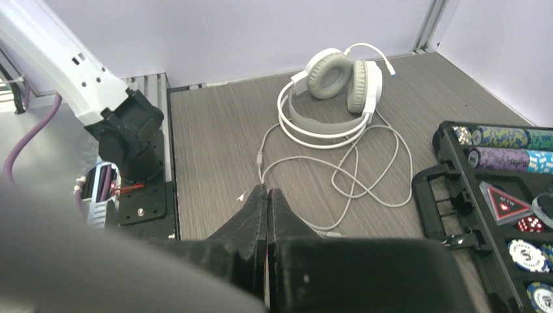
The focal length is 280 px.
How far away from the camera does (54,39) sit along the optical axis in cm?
30.3

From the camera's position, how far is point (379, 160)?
50.7 centimetres

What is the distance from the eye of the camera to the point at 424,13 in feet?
2.497

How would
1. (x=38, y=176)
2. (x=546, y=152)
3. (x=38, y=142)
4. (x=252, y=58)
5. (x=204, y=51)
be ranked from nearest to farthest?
(x=546, y=152) → (x=38, y=176) → (x=38, y=142) → (x=204, y=51) → (x=252, y=58)

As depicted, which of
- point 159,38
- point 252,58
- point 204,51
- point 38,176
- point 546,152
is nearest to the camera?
point 546,152

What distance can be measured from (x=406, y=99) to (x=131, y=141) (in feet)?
1.831

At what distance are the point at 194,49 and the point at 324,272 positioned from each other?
723 millimetres

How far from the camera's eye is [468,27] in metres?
0.688

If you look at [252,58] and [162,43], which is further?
[252,58]

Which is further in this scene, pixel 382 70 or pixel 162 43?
pixel 382 70

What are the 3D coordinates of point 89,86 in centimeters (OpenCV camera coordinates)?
(-21.7, -8.7, 33.1)

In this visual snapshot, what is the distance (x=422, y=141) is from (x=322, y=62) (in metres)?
0.246

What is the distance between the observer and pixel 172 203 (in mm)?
445

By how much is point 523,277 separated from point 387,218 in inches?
6.46

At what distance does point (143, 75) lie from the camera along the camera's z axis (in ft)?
2.245

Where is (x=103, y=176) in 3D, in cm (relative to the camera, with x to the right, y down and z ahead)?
(-29.4, 2.8, 48.5)

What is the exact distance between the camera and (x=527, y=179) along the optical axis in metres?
0.414

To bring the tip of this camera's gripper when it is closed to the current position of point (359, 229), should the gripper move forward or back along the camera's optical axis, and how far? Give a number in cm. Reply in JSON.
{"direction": "forward", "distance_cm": 26.9}

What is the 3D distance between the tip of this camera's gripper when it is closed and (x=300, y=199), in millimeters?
311

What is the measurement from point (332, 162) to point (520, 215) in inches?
10.65

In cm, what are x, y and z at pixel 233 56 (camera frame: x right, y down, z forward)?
(-9.9, -26.2, 71.2)

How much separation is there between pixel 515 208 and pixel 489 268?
10.0cm

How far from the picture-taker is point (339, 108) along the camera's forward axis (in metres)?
0.602

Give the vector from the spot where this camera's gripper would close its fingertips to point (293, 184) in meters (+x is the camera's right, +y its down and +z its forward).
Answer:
(0.038, 0.024, 0.323)

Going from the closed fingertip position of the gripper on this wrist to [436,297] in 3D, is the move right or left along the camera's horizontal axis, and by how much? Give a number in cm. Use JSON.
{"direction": "right", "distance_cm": 2.1}

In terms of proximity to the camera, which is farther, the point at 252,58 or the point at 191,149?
the point at 252,58

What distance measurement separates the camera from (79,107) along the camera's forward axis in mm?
345
